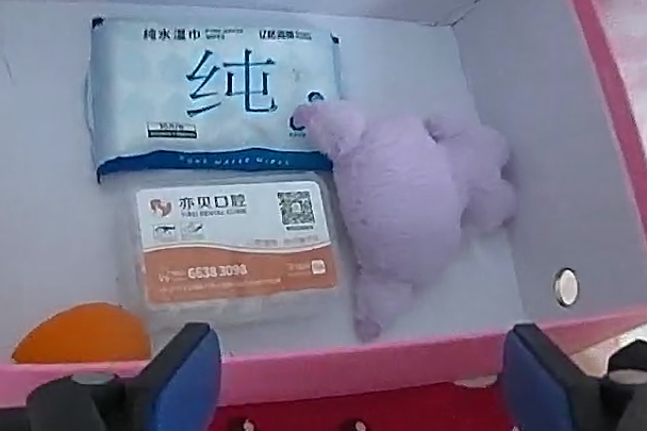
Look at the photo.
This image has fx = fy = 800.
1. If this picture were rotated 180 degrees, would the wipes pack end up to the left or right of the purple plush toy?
Right
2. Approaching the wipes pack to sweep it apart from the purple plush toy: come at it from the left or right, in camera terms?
Right
